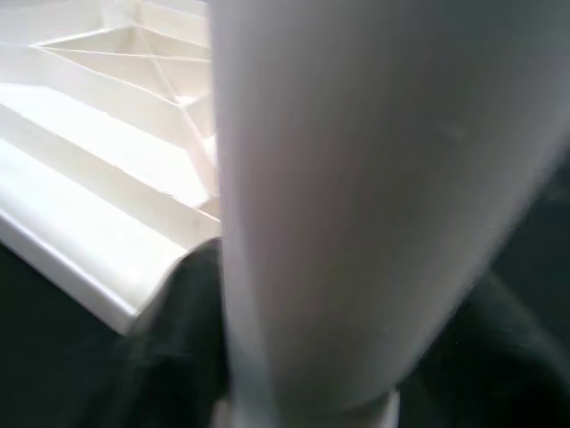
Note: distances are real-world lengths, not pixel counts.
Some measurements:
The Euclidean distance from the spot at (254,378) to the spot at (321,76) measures 5.1 cm.
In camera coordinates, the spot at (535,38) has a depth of 4.3 cm.
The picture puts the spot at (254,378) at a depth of 6.3 cm.
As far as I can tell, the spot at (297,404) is 6.2 cm from the camera.
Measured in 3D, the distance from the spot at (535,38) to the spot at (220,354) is 6.3 cm.
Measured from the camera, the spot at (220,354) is 6.0 cm away.
